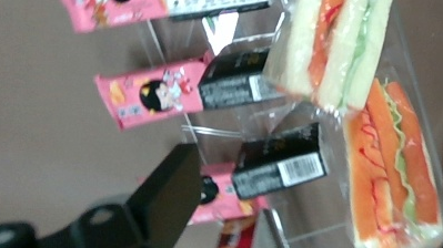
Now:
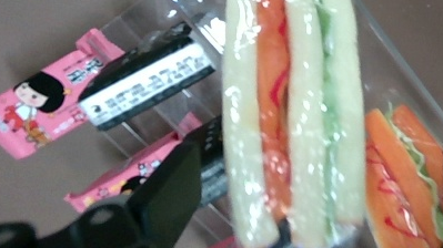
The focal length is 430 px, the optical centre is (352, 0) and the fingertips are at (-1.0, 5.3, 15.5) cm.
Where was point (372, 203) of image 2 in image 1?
[353, 135]
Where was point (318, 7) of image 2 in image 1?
out of view
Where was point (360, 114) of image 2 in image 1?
[380, 49]
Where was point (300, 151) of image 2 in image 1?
[338, 47]
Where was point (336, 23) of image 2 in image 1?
out of view
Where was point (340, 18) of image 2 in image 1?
out of view
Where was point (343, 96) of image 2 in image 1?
[372, 34]
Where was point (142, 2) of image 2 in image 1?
out of view
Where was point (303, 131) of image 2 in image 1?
[343, 40]
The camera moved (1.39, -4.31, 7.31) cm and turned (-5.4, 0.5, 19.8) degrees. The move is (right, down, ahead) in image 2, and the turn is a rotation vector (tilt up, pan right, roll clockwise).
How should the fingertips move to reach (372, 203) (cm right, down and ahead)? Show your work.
In image 1: (353, 135)
Lens distortion: small
Without the rotation = (353, 135) rotated by (5.4, -0.5, -19.8) degrees = (387, 85)
Parallax in y = 85 − 203 = -118 px
Pixels from centre = 85 − 0 = 85 px
Depth = (focal length × move down − pixels from centre × move ahead) / parallax = (430 × (-4.31) − 85 × 7.31) / (-118) = (-1853.3 − 621.35) / (-118) = -2474.65 / (-118) = 21.0 cm
Right of the camera = (x − centre x) × depth / focal length = (372 − 352) × 21.0 / 430 = 1.0 cm
Down from the camera = (y − centre y) × depth / focal length = (203 − 0) × 21.0 / 430 = 9.9 cm
From the fingertips = (right, down, depth) − fingertips = (1.0, 9.9, 21.0) − (-1.0, 5.3, 15.5) = (2.0, 4.6, 5.5) cm
Between the fingers? no
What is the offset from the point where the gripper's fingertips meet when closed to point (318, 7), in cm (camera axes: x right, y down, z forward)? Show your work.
In image 1: out of view, so can't triangulate
Depth by eye ≈ 17.4 cm
Right of the camera = (x − centre x) × depth / focal length = (318 − 352) × 17.4 / 430 = -1.4 cm
Down from the camera = (y − centre y) × depth / focal length = (7 − 0) × 17.4 / 430 = 0.3 cm
From the fingertips = (right, down, depth) − fingertips = (-1.4, 0.3, 17.4) − (-1.0, 5.3, 15.5) = (-0.4, -5.0, 1.9) cm
Between the fingers? no
